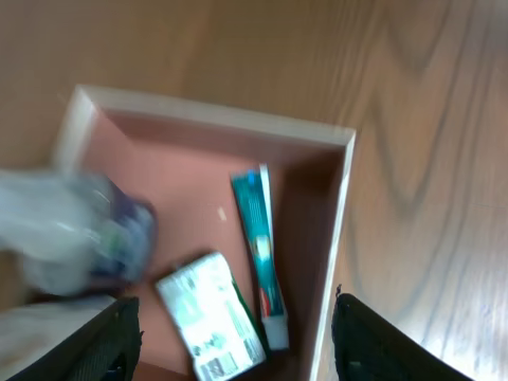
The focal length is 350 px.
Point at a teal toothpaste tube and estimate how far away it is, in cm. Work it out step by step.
Location: (251, 185)
Edges: (249, 172), (272, 349)
Apparent size = sqrt((272 - 249)**2 + (349 - 172)**2) = 178 px
True size ~ 14.4 cm
Distance = focal length * true size / apparent size = 350 * 14.4 / 178 = 28.3 cm
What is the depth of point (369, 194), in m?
0.296
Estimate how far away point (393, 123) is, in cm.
30.9
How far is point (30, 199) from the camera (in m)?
0.178
